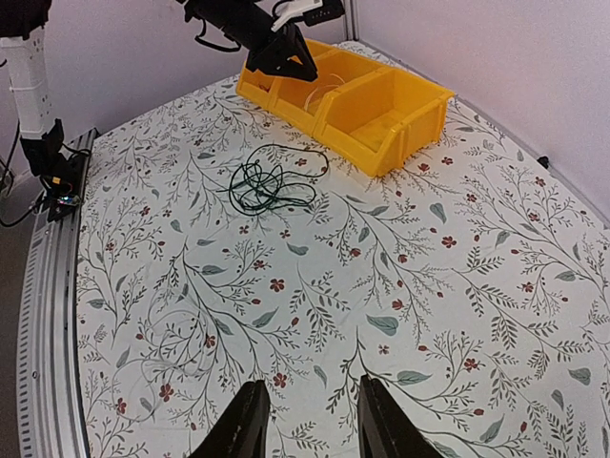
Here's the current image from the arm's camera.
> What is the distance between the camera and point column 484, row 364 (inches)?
10.2 in
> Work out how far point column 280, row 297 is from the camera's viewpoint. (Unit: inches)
13.4 in
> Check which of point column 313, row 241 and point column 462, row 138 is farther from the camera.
point column 462, row 138
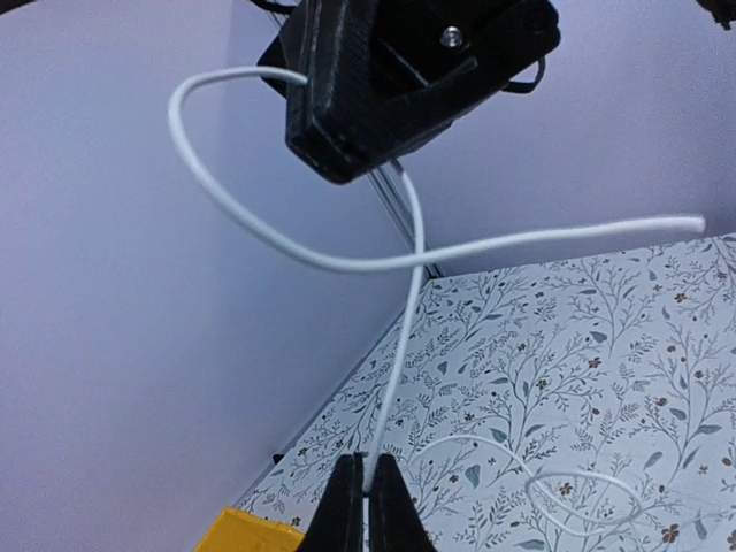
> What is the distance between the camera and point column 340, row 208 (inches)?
32.5 in
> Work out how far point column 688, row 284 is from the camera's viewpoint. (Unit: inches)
16.8 in
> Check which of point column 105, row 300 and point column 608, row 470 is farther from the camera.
point column 105, row 300
